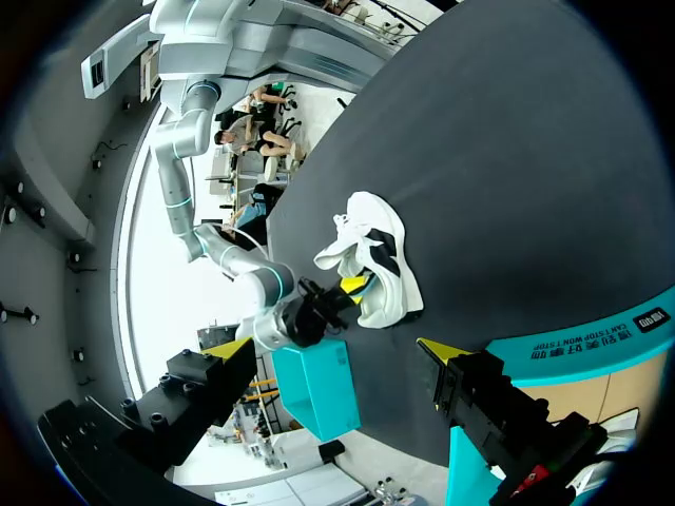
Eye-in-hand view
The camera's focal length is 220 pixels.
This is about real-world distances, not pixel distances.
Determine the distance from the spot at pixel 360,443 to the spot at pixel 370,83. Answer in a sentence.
A straight line from the spot at pixel 360,443 to the spot at pixel 370,83 would be 284cm long.
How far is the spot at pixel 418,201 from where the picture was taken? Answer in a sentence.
The z-distance from the camera to the spot at pixel 418,201 is 39cm.
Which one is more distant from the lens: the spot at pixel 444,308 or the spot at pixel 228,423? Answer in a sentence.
Comparing the spot at pixel 444,308 with the spot at pixel 228,423, the object at greater depth is the spot at pixel 228,423.
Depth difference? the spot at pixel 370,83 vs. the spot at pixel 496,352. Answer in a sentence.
The front-to-back separation from the spot at pixel 496,352 back to the spot at pixel 370,83 is 25cm.
